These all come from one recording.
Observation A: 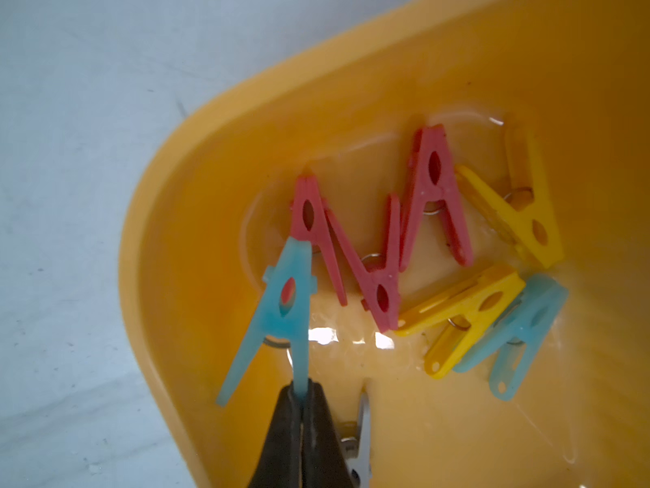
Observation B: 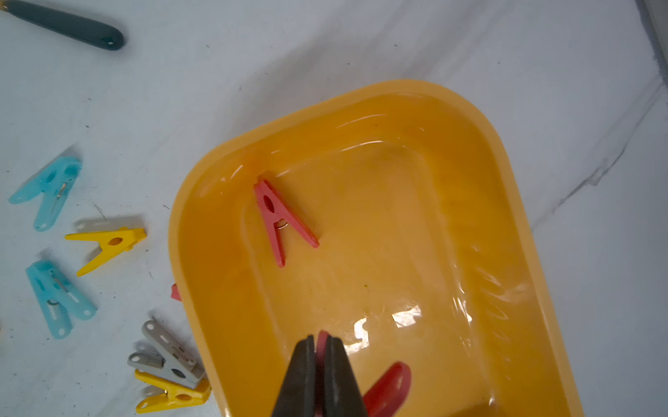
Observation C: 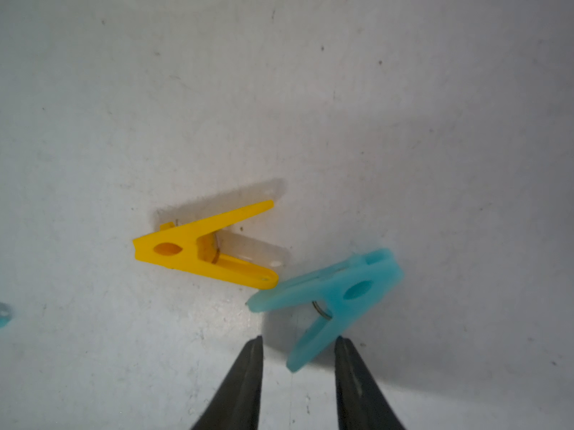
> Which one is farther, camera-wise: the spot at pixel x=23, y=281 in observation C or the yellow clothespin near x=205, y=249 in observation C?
spot at pixel x=23, y=281 in observation C
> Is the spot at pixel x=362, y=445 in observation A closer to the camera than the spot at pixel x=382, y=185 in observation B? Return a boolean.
true
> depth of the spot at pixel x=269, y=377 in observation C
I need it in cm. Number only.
10.5
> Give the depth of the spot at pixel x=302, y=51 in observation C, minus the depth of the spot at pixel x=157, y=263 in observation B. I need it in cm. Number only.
-11.8
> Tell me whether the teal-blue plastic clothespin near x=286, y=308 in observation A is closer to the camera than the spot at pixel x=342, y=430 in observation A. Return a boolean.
true
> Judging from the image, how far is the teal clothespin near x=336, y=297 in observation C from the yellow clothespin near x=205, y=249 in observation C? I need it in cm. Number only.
5.2
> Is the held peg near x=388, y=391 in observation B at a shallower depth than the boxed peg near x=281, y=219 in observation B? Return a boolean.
true
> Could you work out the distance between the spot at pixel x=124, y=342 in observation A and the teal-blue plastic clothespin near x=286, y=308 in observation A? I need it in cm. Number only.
10.4
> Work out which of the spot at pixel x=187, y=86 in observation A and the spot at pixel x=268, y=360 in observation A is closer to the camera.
spot at pixel x=187, y=86 in observation A
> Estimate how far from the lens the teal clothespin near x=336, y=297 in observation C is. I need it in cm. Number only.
8.9
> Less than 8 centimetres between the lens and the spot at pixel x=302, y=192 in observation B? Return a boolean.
false
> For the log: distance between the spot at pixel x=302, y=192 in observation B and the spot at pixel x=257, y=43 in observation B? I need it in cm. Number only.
10.1
